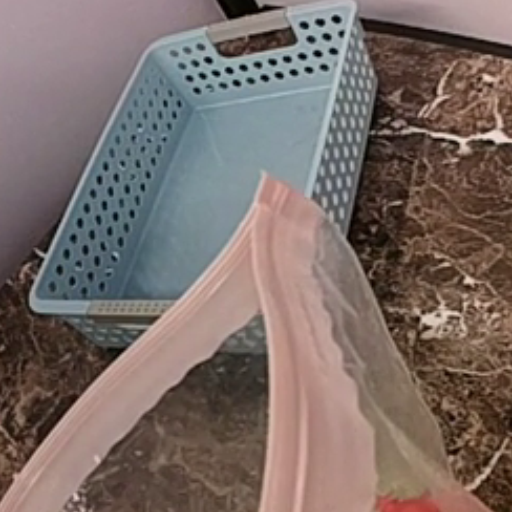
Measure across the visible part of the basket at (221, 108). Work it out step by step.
Actual size ≈ 28.5 cm
Edge pixels: (55, 239), (372, 70)
Size in the image = √((372 − 55)² + (239 − 70)²) = 359 px
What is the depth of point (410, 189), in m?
0.516
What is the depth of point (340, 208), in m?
0.500
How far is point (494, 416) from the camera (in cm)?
39.5
